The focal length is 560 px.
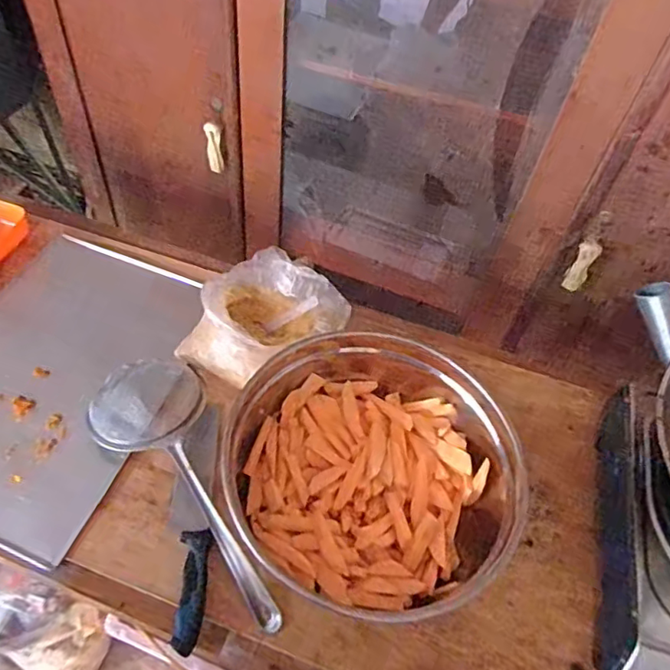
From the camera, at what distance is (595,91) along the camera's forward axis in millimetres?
742

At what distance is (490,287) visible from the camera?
3.611ft

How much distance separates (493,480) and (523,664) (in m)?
0.193

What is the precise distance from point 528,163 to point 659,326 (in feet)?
1.184

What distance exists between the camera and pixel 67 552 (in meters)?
0.655

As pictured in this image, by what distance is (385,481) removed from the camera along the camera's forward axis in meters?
0.654

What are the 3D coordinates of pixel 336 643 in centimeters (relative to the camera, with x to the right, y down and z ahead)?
(0.0, 34.2, 64.0)

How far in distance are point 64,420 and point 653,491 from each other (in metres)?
0.740

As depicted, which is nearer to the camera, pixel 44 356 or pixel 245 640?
pixel 245 640

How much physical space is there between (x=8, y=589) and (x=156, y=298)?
83.4 centimetres

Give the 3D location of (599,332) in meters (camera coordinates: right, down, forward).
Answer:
(0.481, -0.008, 1.051)

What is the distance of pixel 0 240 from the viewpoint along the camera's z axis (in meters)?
0.896

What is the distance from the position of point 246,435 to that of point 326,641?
24.4cm

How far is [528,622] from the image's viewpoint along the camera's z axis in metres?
0.659

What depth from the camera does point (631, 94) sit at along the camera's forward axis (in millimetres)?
729

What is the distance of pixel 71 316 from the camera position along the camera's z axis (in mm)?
912

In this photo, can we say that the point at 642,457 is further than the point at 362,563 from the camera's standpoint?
Yes

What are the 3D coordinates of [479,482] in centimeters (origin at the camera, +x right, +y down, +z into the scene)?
(16.0, 16.4, 64.6)

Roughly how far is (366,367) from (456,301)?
1.492 ft

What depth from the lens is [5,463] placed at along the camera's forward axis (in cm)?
72.3

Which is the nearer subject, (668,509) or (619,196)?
(668,509)

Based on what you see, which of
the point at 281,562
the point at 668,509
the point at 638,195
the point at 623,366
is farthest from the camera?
the point at 623,366

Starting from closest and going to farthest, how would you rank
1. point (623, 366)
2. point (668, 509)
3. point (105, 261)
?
1. point (668, 509)
2. point (105, 261)
3. point (623, 366)
